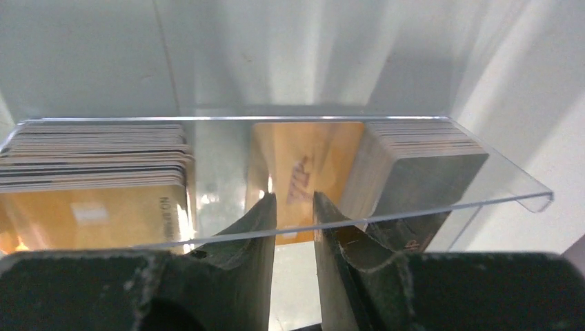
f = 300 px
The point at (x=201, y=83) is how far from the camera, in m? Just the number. 0.114
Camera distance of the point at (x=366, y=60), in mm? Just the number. 128
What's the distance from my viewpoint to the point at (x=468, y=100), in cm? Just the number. 16.0
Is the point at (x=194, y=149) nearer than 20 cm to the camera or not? yes
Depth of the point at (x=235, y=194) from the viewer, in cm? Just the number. 15.0
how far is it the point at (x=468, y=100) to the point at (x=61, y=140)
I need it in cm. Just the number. 18.5
